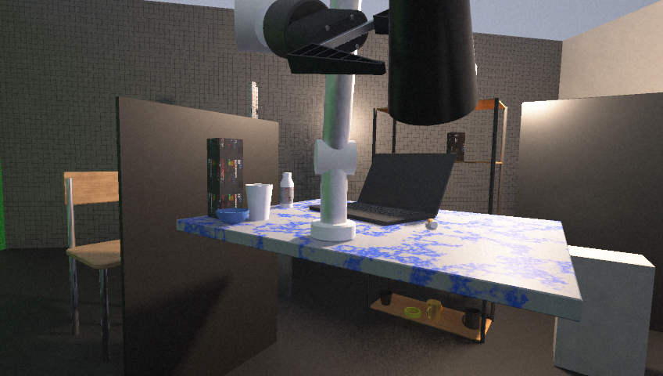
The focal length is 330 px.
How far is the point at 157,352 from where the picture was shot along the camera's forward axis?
1.159 meters

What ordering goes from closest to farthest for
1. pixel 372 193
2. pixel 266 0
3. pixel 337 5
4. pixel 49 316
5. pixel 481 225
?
1. pixel 266 0
2. pixel 337 5
3. pixel 481 225
4. pixel 372 193
5. pixel 49 316

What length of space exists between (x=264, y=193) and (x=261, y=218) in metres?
0.072

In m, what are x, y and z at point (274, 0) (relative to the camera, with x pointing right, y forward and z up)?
(-0.083, 0.474, 0.271)

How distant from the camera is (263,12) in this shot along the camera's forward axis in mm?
446

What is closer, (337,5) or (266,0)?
(266,0)

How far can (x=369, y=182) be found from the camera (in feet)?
4.158

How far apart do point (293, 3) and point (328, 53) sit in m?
0.120

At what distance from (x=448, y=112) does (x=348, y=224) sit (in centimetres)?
44.8

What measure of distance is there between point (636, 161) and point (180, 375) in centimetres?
257.0

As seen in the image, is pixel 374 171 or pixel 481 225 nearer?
pixel 481 225

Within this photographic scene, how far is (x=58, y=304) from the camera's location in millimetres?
2064

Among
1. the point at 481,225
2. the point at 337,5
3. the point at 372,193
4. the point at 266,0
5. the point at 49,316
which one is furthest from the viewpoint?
the point at 49,316

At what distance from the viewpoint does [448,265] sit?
540 mm

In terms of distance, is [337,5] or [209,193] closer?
[337,5]

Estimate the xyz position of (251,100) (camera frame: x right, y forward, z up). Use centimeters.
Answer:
(-65.4, 267.3, 71.1)

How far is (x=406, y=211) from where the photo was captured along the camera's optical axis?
3.440ft

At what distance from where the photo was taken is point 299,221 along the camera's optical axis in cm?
90.3

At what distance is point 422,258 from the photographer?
0.573 meters

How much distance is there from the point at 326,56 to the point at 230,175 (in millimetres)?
664

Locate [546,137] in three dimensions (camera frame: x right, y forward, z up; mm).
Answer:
(1394, 2121, 326)

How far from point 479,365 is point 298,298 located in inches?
45.37

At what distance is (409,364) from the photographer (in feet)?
5.000
